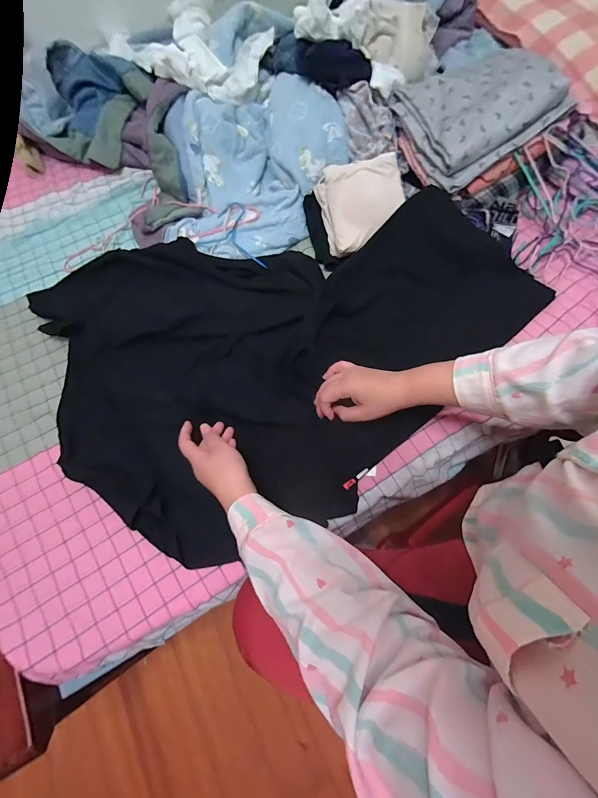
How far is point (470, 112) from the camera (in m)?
0.632
